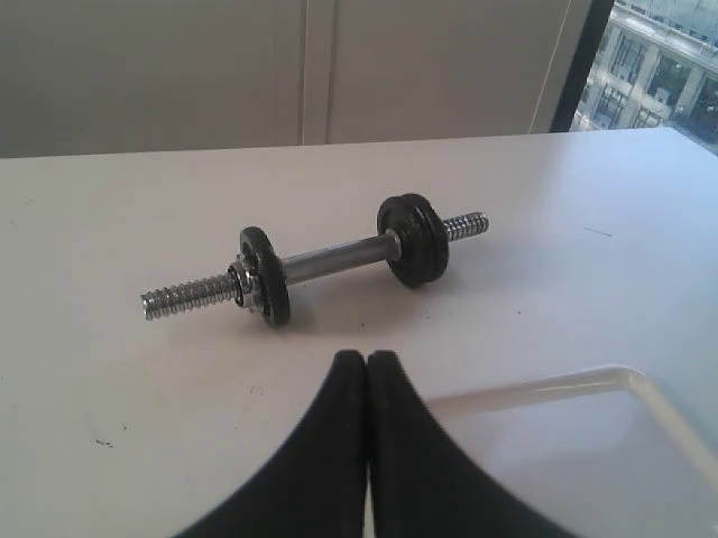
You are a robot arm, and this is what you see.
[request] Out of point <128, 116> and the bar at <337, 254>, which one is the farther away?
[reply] point <128, 116>
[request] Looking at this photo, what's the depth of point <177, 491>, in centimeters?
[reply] 37.6
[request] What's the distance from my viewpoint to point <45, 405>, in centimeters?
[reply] 41.8
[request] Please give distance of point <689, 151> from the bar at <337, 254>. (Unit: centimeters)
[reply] 81.0
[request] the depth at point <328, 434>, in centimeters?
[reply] 8.3
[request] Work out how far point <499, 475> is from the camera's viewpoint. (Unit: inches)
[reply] 15.9
